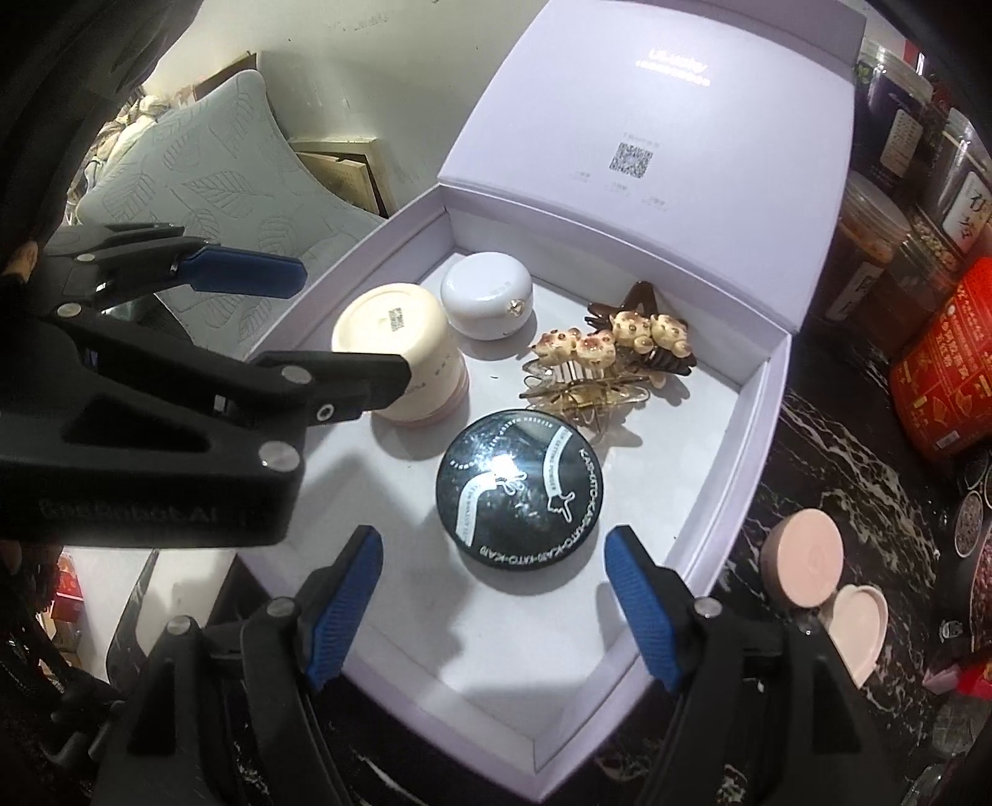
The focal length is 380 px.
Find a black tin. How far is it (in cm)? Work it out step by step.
Position in the image: (518, 487)
Endpoints: (435, 490), (603, 490)
Size in the image = 603 - 435 = 168 px
True size ~ 6.7 cm
Distance from the camera = focal length * true size / size in the image = 380 * 6.7 / 168 = 15.2 cm
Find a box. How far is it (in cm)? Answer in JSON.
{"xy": [732, 434], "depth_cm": 16.4}
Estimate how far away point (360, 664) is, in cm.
11.4
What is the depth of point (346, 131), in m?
0.574
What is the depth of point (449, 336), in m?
0.161
